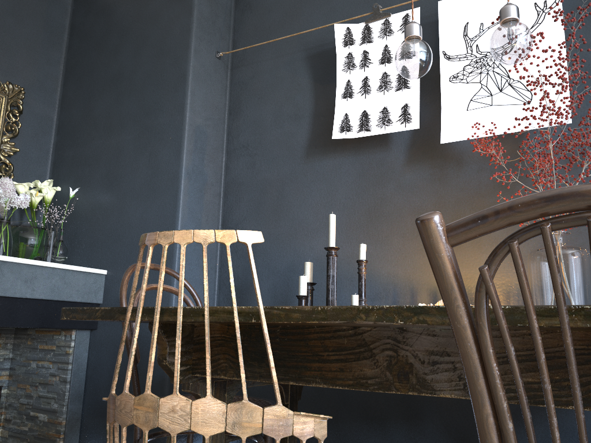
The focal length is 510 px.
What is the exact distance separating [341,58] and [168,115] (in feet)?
3.03

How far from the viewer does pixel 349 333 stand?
1111 millimetres

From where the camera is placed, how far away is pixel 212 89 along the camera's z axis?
107 inches

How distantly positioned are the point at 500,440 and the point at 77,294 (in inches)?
91.9

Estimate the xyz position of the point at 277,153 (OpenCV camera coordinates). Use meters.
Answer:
(-0.09, -0.38, 2.58)

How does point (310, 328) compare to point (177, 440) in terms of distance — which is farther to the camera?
point (177, 440)

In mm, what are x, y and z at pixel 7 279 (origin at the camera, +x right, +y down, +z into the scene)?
(-1246, 215, 2211)

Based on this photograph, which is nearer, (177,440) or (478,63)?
(478,63)

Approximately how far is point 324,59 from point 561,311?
2245 mm

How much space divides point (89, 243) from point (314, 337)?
6.52ft

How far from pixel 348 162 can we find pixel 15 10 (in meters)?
2.20

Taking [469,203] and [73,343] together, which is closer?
[469,203]

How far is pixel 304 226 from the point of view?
2416 mm

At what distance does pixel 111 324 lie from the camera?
100 inches

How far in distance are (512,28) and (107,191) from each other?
7.03 ft

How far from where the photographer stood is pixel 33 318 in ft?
7.60

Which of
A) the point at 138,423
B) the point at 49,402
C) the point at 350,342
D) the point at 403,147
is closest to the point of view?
the point at 138,423

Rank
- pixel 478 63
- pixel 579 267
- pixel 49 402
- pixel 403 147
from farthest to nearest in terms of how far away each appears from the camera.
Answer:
pixel 49 402 → pixel 403 147 → pixel 478 63 → pixel 579 267

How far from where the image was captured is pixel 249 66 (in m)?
2.79

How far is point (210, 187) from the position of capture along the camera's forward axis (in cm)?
265

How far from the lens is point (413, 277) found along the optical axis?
6.86 feet

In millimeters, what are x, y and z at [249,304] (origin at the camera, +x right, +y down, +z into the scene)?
(-227, 365, 2500)

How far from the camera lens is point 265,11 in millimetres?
2806
